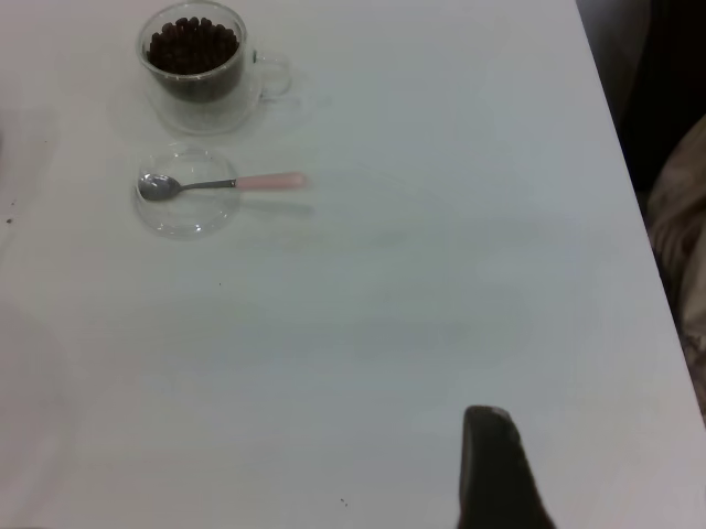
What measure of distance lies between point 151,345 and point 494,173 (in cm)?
31.0

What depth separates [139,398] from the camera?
0.475 m

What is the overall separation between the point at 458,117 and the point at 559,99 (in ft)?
0.310

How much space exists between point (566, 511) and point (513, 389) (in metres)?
0.086

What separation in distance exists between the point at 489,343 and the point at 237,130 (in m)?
0.283

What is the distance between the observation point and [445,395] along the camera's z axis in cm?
47.7

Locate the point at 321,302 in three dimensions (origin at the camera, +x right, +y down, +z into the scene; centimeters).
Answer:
(-1.9, 2.5, 51.0)

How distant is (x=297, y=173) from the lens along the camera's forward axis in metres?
0.563

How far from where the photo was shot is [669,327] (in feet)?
1.647

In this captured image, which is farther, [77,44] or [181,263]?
[77,44]

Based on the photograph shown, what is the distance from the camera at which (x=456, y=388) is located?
1.571 feet

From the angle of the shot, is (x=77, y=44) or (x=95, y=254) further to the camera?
(x=77, y=44)

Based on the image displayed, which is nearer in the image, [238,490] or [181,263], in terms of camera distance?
[238,490]

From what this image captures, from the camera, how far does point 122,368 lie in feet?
1.591

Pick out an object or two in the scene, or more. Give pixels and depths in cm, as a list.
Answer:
- spoon (270, 181): 56.0 cm

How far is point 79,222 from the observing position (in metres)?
0.543

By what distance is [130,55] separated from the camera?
0.628 metres

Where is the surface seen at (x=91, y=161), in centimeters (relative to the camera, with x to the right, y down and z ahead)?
(-21.6, -9.2, 57.1)
